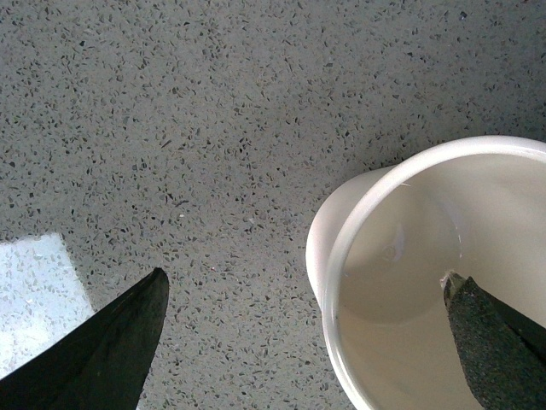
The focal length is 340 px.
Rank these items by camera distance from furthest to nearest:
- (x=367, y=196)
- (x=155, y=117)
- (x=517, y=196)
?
(x=155, y=117) → (x=517, y=196) → (x=367, y=196)

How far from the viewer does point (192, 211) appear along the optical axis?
173mm

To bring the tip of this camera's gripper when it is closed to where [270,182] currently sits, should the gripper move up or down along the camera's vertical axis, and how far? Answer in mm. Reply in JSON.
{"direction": "up", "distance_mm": 35}

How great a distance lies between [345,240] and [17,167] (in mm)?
173

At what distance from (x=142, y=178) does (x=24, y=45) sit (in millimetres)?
90

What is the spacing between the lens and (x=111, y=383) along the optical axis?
7.2 centimetres

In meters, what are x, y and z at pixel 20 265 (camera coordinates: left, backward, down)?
(0.130, -0.173, 0.028)

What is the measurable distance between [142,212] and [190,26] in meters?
0.097

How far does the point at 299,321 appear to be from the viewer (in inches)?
6.95

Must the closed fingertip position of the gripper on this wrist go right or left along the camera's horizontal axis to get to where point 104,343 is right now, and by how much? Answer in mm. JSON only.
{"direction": "left", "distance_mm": 43}

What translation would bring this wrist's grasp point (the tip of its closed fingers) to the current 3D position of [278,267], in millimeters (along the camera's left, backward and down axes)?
(6, -74, 8)

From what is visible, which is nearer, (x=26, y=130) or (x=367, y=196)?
(x=367, y=196)

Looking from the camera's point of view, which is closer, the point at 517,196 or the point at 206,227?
the point at 517,196

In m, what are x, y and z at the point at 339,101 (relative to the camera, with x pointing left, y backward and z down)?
(-0.034, -0.172, -0.055)

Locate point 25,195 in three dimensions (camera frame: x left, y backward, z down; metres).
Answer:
(0.125, -0.171, -0.008)

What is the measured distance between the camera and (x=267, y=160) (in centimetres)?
17.2

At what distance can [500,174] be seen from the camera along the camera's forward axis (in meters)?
0.112

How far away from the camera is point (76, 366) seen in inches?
2.47

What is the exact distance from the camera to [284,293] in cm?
17.6

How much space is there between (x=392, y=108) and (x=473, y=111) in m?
0.043

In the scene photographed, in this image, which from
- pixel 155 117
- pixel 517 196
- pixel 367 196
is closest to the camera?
pixel 367 196

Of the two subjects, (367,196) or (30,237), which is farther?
(30,237)

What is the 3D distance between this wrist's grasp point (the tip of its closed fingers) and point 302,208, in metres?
0.077

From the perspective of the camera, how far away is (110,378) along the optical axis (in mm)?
72

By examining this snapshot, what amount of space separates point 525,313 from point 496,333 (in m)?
0.072

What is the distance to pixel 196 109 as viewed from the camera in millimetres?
171

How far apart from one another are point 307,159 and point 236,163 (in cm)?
3.6
